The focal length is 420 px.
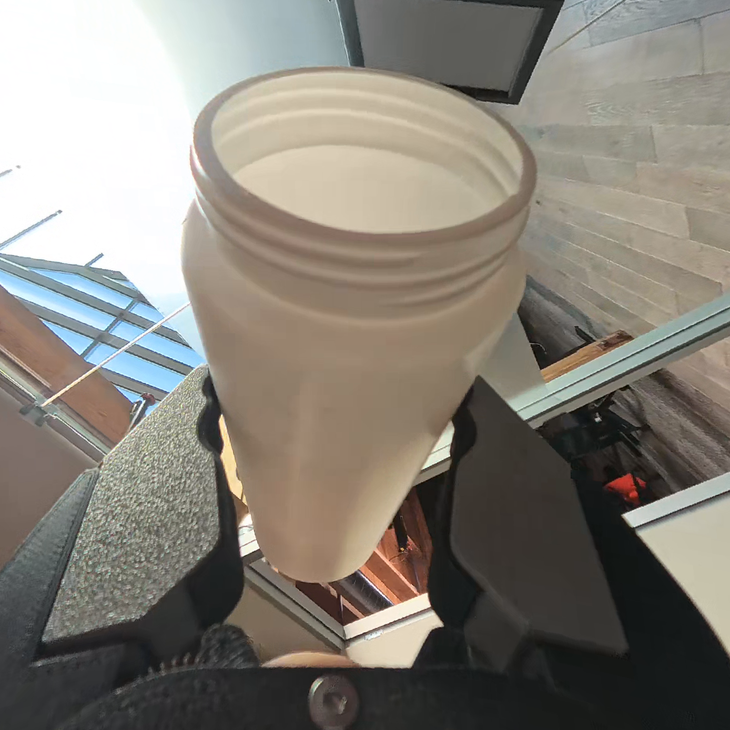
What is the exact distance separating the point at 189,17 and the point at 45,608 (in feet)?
4.09

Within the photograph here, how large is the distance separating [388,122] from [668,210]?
2.50 meters

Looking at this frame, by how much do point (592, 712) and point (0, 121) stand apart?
1.43m

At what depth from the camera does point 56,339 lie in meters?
2.60

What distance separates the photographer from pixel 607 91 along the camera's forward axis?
210.0 centimetres

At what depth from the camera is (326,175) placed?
8.5cm

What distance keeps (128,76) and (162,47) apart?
4.00 inches

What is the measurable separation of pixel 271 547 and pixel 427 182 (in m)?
0.13

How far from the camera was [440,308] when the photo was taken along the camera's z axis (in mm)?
71

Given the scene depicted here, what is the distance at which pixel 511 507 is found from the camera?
3.15 inches

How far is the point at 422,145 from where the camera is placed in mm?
93

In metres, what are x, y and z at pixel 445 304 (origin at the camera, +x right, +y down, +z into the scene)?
(0.013, -0.009, 0.071)

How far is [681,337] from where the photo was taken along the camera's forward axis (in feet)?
4.86

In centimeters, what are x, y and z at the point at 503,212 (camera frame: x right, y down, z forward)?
(2.1, -2.2, 6.9)

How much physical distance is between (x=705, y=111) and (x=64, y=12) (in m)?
1.97

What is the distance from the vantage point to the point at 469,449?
0.315 ft

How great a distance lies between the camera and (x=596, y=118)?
7.429ft

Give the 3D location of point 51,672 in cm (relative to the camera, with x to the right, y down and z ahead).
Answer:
(-4.2, 4.1, 4.9)
